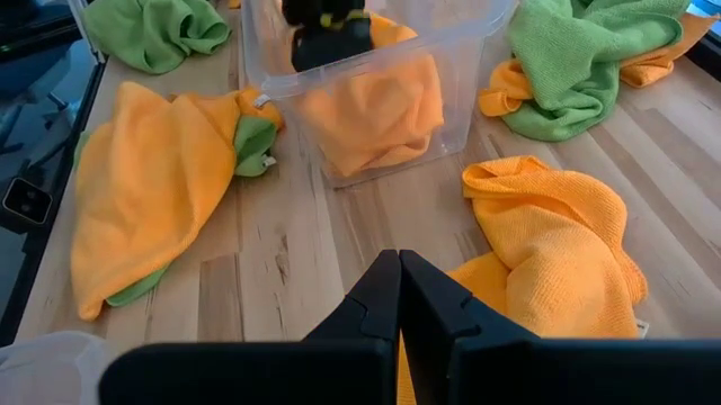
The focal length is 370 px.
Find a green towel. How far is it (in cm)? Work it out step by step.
Location: (149, 32)
Edges: (89, 37), (228, 37)
Apparent size = 228 - 89 = 139 px
Physical size ≈ 21.7 cm
Depth = focal length × physical size / apparent size = 370 × 21.7 / 139 = 57.8 cm
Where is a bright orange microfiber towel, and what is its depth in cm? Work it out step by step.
Location: (372, 114)
Edges: (315, 138), (441, 98)
Apparent size = √((441 - 315)² + (138 - 98)²) = 132 px
Physical size ≈ 10.8 cm
Depth = focal length × physical size / apparent size = 370 × 10.8 / 132 = 30.3 cm
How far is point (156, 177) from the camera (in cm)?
36.6
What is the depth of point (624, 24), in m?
0.36
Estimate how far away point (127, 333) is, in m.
0.33
